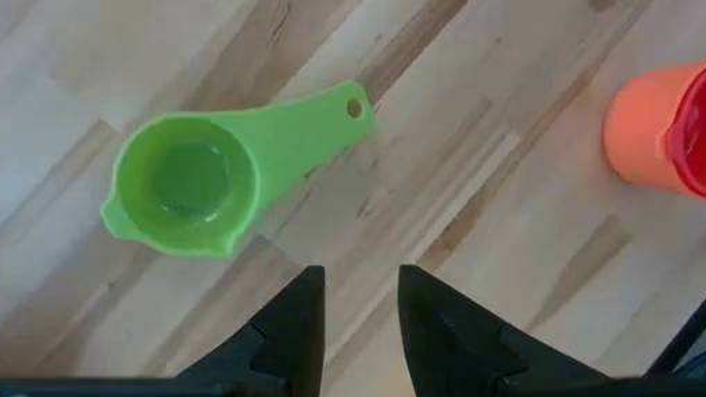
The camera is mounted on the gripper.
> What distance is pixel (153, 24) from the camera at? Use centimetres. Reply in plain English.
Its depth is about 21.7 cm.
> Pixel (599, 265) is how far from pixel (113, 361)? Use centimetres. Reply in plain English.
Somewhere around 33.0 cm.
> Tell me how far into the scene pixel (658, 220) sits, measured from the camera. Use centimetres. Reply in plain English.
Around 34.9 cm.
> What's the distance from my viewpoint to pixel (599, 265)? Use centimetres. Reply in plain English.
I'd estimate 33.7 cm.
